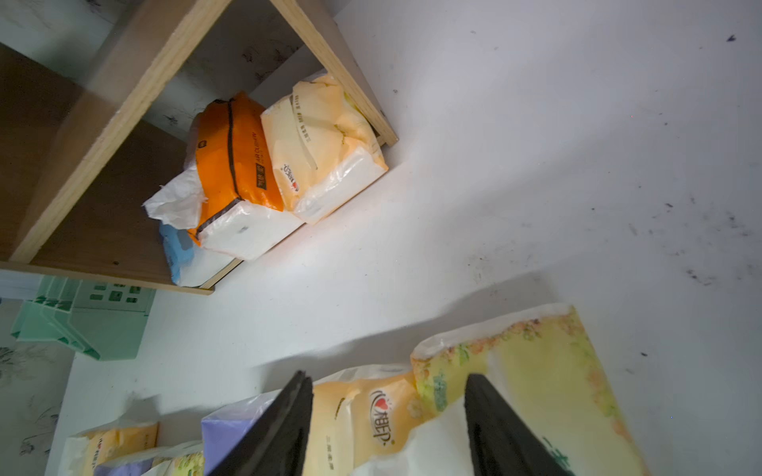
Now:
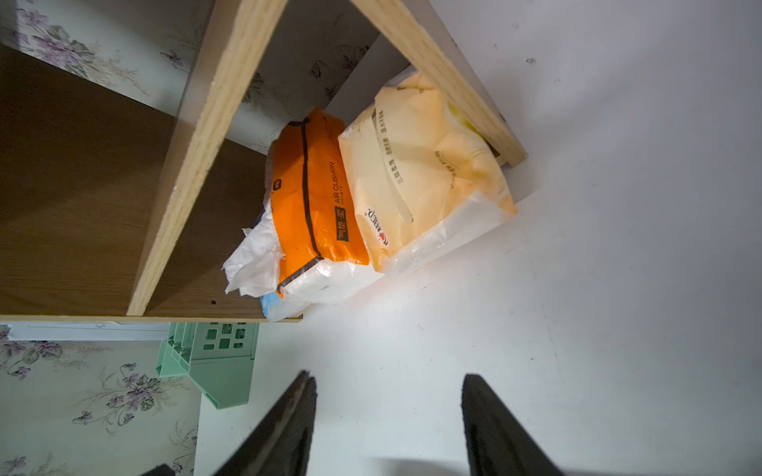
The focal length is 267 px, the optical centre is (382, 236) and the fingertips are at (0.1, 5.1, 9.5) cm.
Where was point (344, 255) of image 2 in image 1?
[262, 200]
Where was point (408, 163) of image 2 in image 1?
[314, 128]
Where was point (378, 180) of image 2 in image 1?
[292, 140]
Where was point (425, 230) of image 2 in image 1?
[325, 174]
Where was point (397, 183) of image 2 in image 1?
[306, 141]
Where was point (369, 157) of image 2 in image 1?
[286, 125]
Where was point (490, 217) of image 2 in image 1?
[370, 168]
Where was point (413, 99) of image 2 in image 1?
[321, 90]
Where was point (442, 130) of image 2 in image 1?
[339, 111]
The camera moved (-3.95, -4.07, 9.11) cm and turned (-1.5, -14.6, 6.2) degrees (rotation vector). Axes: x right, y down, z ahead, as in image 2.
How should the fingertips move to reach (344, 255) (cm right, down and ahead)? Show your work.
Same point in image 1: (262, 200)
Lens distortion: small, but non-square pixels can throw off triangulation
Depth by eye ≈ 18.3 cm
Right of the camera = (x − centre x) × depth / focal length = (344 − 382) × 18.3 / 267 = -2.6 cm
Down from the camera = (y − centre y) × depth / focal length = (255 − 236) × 18.3 / 267 = 1.3 cm
Offset = (right, down, depth) − fingertips = (-2.6, 1.3, 18.3) − (0.1, 5.1, 9.5) = (-2.7, -3.8, 8.8) cm
Between the fingers? no
